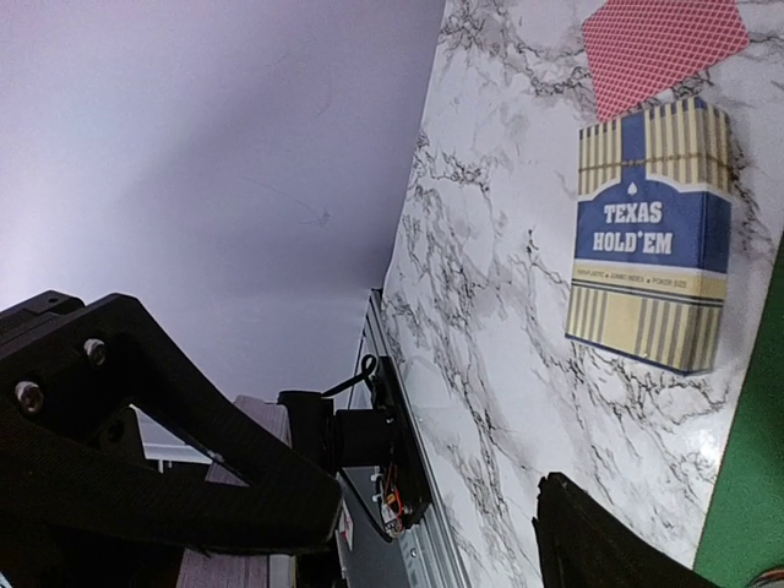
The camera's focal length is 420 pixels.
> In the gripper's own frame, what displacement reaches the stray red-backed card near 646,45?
In the end effector's own frame, reaching the stray red-backed card near 646,45 takes a move of 0.113 m to the right, 0.123 m up and 0.106 m forward.
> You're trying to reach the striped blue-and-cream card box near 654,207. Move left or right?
It's right for the striped blue-and-cream card box near 654,207.
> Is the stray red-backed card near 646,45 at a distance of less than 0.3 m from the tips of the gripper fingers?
yes
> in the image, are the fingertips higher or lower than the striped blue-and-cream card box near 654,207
In the image, the fingertips appear lower than the striped blue-and-cream card box near 654,207.
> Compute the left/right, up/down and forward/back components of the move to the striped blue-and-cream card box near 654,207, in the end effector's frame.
The fingertips will meet the striped blue-and-cream card box near 654,207 after a gripper-frame move of 0.092 m to the right, 0.060 m up and 0.059 m forward.
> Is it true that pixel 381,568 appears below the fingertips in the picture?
Yes.
